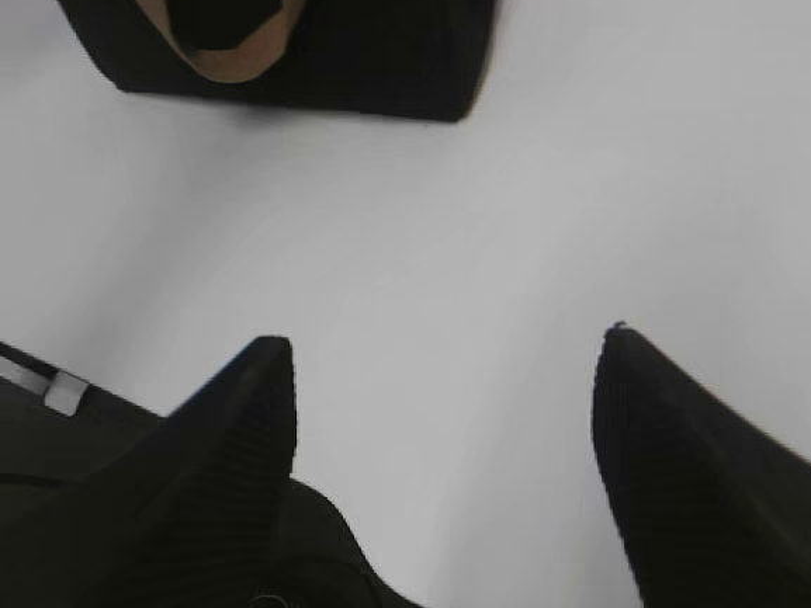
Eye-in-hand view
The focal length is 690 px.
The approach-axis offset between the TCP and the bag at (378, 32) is 29.8 centimeters.
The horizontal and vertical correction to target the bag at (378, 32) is 3.2 centimeters to the left and 2.2 centimeters up.
